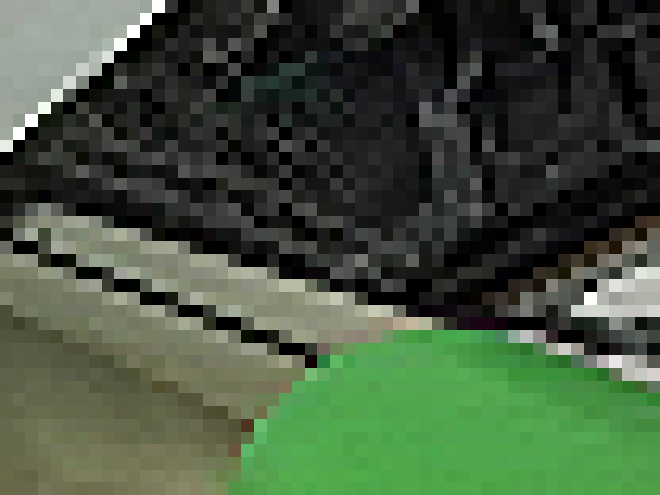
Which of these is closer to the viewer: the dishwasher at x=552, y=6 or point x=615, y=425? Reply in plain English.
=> point x=615, y=425
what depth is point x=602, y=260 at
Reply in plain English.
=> Looks like 1.22 metres.
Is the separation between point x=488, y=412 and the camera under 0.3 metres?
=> Yes.
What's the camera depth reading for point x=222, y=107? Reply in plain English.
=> The camera is 1.28 metres from point x=222, y=107.
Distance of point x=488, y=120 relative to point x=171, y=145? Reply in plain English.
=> The distance is about 0.36 metres.
